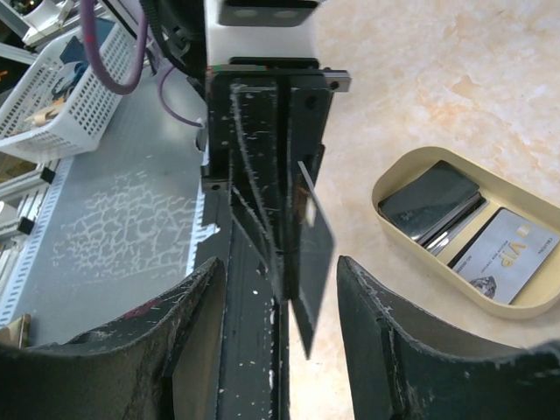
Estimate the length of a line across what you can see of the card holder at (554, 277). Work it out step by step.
Physical size ≈ 10.8 cm
Edge pixels: (441, 276), (511, 183)
Size in pixels = √((511 - 441)² + (276 - 183)²) = 116 px
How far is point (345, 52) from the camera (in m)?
0.59
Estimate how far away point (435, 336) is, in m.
0.08
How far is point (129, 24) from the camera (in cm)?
77.2
